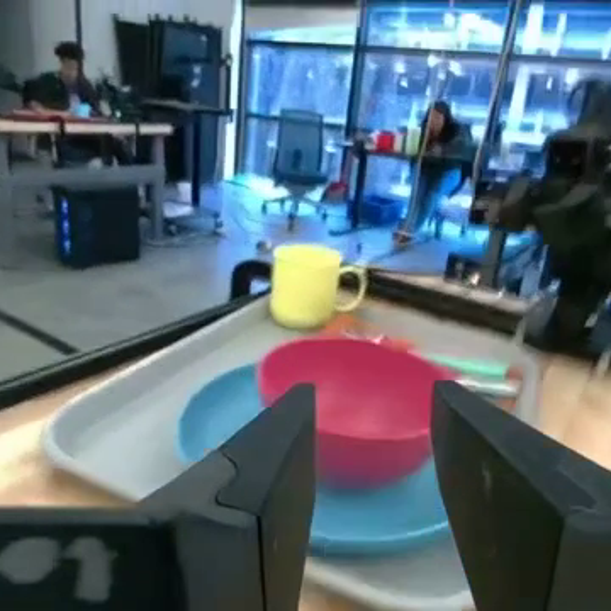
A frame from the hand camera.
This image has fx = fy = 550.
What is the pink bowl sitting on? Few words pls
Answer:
A blue plate
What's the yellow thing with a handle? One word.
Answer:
Mug
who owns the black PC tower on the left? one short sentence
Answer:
Can't tell who owns it from the photo.
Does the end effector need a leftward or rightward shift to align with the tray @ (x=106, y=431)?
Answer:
left
